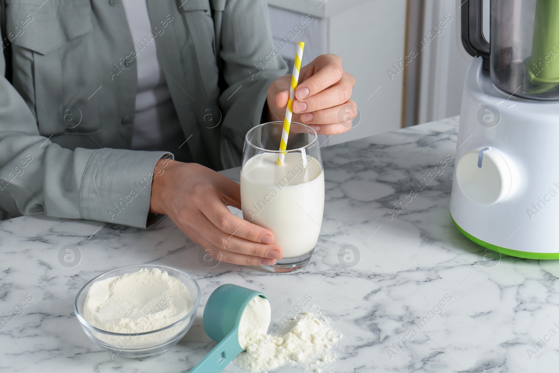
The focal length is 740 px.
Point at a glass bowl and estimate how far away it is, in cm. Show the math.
Pixel: (145, 338)
Edge pixels: (84, 329), (197, 308)
Size in pixels = sqrt((197 - 84)^2 + (329 - 308)^2) = 115 px
True size: about 9.8 cm
Depth = focal length * true size / size in pixels = 740 * 9.8 / 115 = 63.1 cm
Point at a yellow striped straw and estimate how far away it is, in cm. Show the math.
Pixel: (290, 103)
Edge pixels: (279, 164), (300, 41)
Size in pixels = sqrt((300 - 279)^2 + (164 - 41)^2) = 125 px
True size: about 11.8 cm
Depth = focal length * true size / size in pixels = 740 * 11.8 / 125 = 69.9 cm
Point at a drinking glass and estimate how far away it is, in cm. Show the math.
Pixel: (284, 190)
Edge pixels: (275, 122), (295, 269)
Size in pixels = sqrt((295 - 275)^2 + (269 - 122)^2) = 148 px
True size: about 14.2 cm
Depth = focal length * true size / size in pixels = 740 * 14.2 / 148 = 71.0 cm
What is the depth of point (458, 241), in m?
0.779
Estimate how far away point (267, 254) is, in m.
0.716
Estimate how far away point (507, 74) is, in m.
0.728
